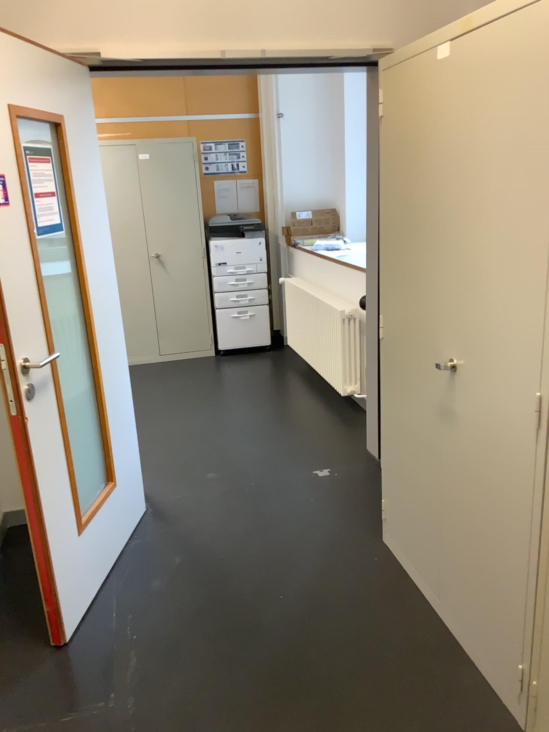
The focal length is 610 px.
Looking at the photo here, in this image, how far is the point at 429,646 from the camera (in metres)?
2.01

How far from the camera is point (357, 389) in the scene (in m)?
3.60

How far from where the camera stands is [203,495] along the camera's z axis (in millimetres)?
3105

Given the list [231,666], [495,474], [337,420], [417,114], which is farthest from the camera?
[337,420]

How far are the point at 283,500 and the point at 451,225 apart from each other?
1733 millimetres

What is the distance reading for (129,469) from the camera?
8.85ft

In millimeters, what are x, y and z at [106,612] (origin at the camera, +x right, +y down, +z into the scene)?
(-626, 950, 2270)

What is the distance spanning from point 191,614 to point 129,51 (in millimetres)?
2268

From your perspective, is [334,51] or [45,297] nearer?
[45,297]

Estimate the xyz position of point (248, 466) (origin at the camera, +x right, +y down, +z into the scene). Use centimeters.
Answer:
(-14, 61, 341)

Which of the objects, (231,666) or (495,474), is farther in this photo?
(231,666)

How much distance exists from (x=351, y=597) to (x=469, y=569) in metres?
0.55

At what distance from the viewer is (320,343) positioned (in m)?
4.43

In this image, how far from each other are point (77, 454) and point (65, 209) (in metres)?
0.91

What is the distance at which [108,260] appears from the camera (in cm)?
262

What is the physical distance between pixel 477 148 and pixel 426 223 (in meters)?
0.37

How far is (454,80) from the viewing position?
1627 mm

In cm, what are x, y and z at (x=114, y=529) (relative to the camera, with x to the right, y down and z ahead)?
(-67, 72, 257)

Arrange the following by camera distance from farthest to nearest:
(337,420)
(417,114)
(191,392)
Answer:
(191,392) > (337,420) > (417,114)

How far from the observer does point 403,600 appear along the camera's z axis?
2232 millimetres

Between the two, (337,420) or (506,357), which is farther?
(337,420)

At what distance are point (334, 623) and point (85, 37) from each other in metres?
2.43

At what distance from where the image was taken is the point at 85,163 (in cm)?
235
